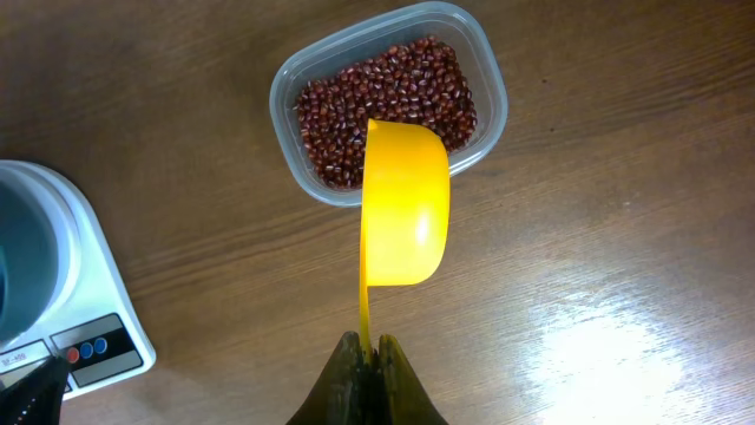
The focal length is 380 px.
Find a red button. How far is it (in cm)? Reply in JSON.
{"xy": [72, 355], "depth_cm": 34.6}
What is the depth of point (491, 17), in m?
0.335
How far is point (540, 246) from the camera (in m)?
0.343
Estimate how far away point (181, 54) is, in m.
0.349
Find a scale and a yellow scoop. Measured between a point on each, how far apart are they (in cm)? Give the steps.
Scale: at (87, 331), depth ≈ 34.2 cm
Yellow scoop: at (405, 187), depth ≈ 12.6 cm
Gap across the image ≈ 29.2 cm
Depth gap = 34.2 - 12.6 = 21.6 cm
Total distance = sqrt(gap across the image^2 + depth gap^2) = sqrt(29.2^2 + 21.6^2) = 36.3 cm
